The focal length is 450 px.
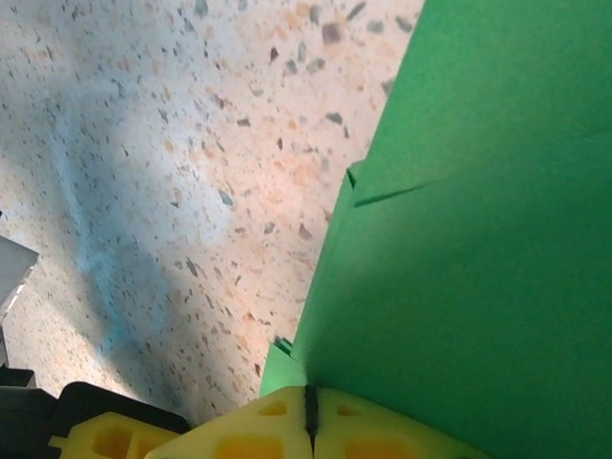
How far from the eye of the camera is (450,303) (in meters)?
0.062

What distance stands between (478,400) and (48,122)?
0.469 feet

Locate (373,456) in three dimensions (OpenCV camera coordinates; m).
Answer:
(0.011, 0.036, 0.069)

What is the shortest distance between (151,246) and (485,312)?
0.091m

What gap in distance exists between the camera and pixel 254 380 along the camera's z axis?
10.9 cm

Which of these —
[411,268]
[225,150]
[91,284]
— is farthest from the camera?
[91,284]

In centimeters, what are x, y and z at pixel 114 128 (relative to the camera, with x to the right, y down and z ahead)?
(-4.8, -2.5, 11.3)

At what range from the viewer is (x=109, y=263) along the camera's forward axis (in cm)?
14.5

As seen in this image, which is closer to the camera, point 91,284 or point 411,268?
point 411,268

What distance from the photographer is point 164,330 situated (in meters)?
0.133

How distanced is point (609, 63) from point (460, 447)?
0.175 ft

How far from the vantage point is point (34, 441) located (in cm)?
11.1

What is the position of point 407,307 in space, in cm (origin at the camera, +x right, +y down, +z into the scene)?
(1.5, 1.2, 6.7)

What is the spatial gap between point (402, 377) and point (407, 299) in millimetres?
15

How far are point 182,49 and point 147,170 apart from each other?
0.034 metres

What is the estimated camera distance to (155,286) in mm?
127

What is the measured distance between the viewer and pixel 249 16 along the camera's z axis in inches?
2.86

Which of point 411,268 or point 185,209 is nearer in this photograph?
point 411,268

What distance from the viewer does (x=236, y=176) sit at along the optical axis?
0.088m

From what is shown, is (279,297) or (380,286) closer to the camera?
(380,286)

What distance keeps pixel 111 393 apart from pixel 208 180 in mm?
82

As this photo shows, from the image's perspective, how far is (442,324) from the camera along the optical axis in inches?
2.51

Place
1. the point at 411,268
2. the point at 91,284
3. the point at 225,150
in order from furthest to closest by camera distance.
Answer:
the point at 91,284, the point at 225,150, the point at 411,268
